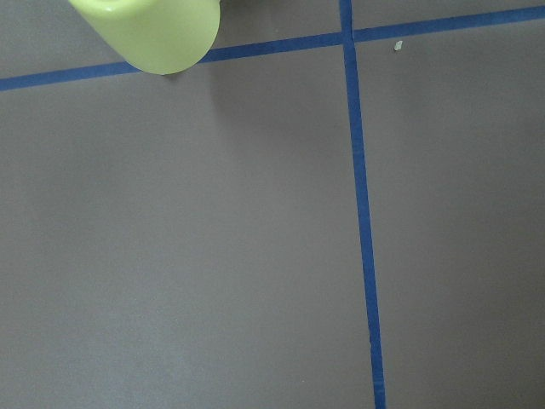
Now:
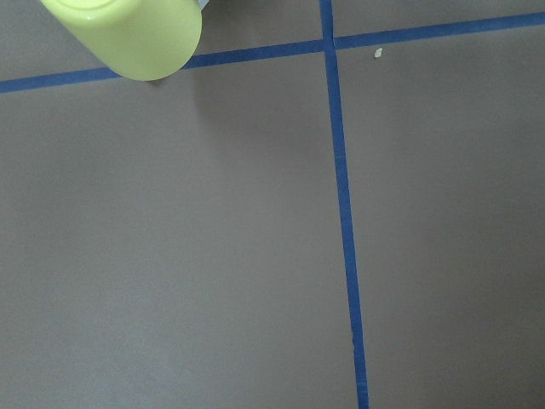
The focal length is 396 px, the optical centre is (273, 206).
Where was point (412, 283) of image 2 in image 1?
[431, 281]
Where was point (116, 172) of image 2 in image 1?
[132, 167]
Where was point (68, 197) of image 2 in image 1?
[84, 192]
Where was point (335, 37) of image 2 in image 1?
[354, 29]
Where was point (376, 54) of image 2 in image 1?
[396, 47]
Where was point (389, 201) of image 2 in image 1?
[408, 197]
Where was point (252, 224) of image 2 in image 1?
[268, 220]
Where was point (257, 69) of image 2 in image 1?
[274, 63]
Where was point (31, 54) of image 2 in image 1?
[48, 49]
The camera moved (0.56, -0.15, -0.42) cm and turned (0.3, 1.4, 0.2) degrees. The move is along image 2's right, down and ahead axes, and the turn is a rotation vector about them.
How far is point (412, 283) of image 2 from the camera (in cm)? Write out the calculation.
Match in image 1: (431, 281)
Lens distortion: small
Corrected for the turn = (431, 281) rotated by (-0.3, -1.4, -0.2) degrees = (420, 282)
Shift in x = 420 - 412 = 8 px, too small to triangulate
Estimated depth ≈ 34.8 cm
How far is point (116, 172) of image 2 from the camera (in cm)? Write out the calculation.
Match in image 1: (132, 167)
Lens distortion: small
Corrected for the turn = (132, 167) rotated by (-0.3, -1.4, -0.2) degrees = (121, 169)
Shift in x = 121 - 116 = 5 px, too small to triangulate
Estimated depth ≈ 34.5 cm
